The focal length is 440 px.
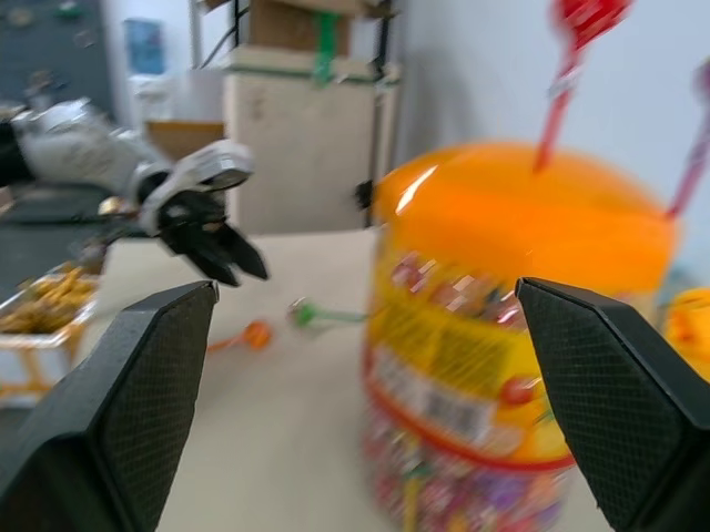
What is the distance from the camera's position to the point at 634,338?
6.7 cm

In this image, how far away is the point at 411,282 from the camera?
21.9cm

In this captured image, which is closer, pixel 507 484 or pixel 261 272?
pixel 507 484

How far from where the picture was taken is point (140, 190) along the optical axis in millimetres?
408

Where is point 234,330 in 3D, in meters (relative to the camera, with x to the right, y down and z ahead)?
(-0.121, 0.070, 0.465)

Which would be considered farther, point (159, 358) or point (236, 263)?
point (236, 263)

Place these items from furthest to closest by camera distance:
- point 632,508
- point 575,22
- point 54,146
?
1. point 54,146
2. point 575,22
3. point 632,508

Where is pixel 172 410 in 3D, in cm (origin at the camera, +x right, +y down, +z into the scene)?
(-3.0, 2.5, 7.4)

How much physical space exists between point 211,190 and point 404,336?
250 millimetres

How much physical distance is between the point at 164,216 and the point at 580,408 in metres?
0.377

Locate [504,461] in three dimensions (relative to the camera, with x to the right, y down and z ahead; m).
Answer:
(0.079, 0.099, 0.218)

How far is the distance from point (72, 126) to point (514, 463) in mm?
419

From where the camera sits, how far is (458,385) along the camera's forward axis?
21.4 cm

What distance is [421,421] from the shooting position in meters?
0.238

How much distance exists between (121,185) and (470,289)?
0.355 metres

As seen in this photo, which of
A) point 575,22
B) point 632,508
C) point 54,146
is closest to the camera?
point 632,508

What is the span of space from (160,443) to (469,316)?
0.155 meters

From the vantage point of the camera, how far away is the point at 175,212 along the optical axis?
0.384m

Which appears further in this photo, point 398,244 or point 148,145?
point 148,145

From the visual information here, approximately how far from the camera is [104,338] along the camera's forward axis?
69mm

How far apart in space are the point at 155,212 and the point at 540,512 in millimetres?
364

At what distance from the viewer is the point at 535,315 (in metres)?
0.096

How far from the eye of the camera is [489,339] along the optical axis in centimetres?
19.6
